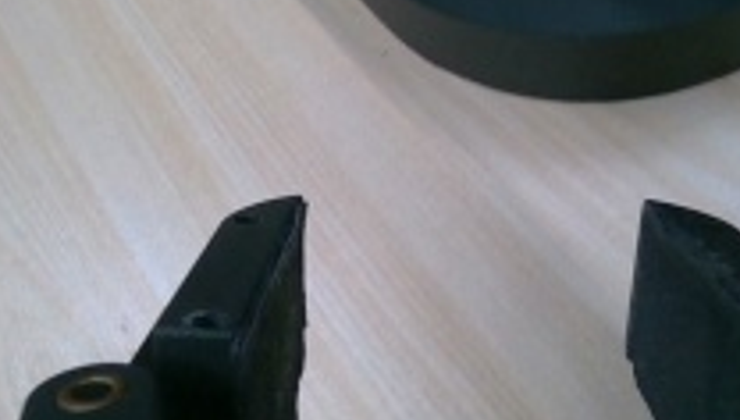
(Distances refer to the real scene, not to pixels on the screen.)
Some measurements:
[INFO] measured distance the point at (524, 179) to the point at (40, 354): 132 mm.
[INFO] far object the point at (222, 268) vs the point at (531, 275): The point at (531, 275).
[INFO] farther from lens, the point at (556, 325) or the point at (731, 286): The point at (556, 325).
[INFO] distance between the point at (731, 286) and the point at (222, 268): 53 mm.
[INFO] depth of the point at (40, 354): 204 mm.
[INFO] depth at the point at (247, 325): 74 mm.
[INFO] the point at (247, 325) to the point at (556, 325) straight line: 112 mm.
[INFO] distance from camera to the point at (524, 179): 185 mm.
